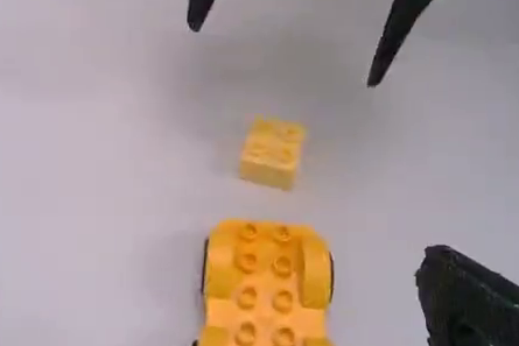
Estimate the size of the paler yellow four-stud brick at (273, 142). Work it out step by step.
True size: about 4.0 cm
Endpoints: (264, 184), (279, 120)
Apparent size = sqrt((279 - 264)^2 + (184 - 120)^2) = 66 px
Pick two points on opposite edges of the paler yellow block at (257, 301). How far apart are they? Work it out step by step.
True size: about 5.5 cm
Endpoints: (204, 301), (329, 301)
Apparent size = 329 - 204 = 125 px
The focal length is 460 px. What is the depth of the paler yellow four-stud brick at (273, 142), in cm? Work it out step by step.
Distance = focal length * true size / apparent size = 460 * 4.0 / 66 = 27.9 cm
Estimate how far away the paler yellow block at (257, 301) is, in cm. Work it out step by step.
Distance = focal length * true size / apparent size = 460 * 5.5 / 125 = 20.2 cm
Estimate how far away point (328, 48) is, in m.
0.37
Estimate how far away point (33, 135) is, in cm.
29.9
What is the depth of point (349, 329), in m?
0.21
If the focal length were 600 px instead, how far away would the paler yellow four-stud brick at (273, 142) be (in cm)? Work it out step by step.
Distance = focal length * true size / apparent size = 600 * 4.0 / 66 = 36.4 cm
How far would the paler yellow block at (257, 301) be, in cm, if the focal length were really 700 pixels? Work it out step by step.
Distance = focal length * true size / apparent size = 700 * 5.5 / 125 = 30.8 cm
